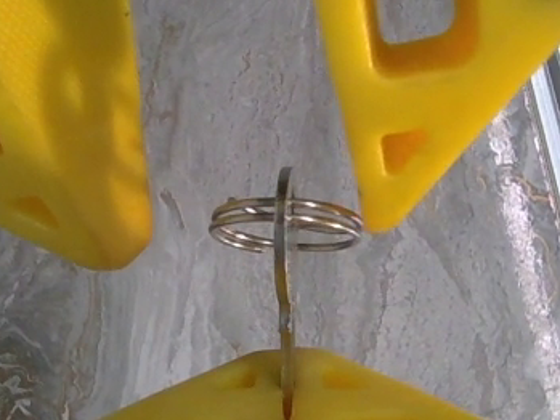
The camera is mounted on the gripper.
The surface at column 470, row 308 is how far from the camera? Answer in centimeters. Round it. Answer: 31 centimeters
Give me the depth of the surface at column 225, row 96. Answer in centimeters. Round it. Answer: 34 centimeters
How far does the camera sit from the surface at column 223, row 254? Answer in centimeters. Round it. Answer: 32 centimeters
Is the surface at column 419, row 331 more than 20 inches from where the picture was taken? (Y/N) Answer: N
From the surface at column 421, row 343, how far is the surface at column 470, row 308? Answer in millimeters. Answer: 30 millimeters
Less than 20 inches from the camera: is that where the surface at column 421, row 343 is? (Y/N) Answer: Y
